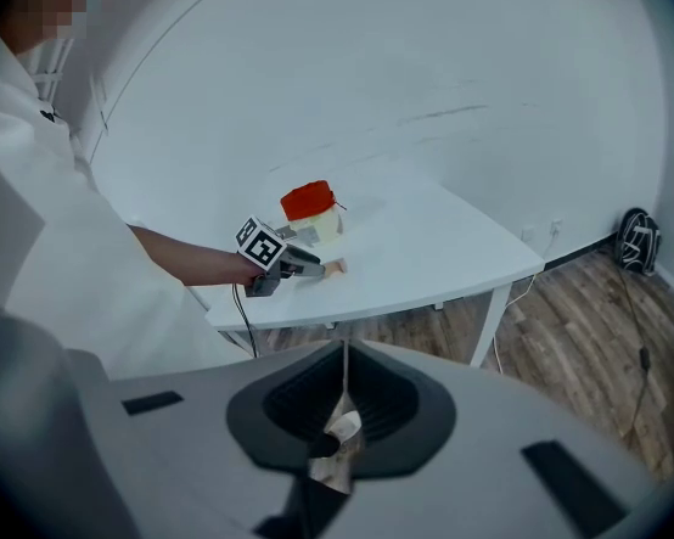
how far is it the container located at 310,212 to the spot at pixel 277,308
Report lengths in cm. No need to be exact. 30 centimeters
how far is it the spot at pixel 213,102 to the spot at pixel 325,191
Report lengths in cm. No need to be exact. 74 centimeters
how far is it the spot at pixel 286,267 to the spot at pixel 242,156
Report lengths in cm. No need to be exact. 70 centimeters
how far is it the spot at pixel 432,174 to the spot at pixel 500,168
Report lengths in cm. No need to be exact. 35 centimeters
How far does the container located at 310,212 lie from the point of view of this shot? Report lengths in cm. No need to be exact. 55 centimeters
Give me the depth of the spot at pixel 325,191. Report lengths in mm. 557 millimeters
